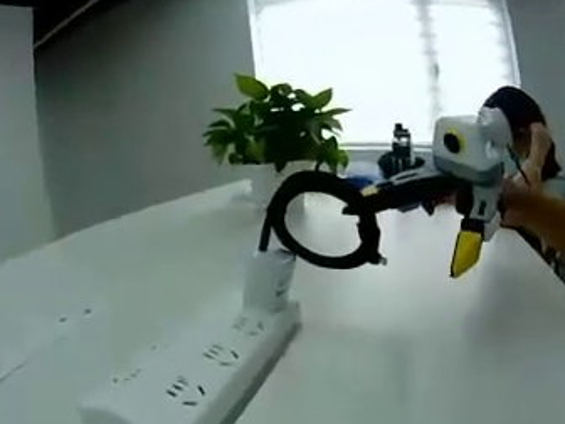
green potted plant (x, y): [279, 127]
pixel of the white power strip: [190, 387]
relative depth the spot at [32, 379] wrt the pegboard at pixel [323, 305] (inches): No pegboard in this image.
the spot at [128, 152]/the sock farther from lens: Not found.
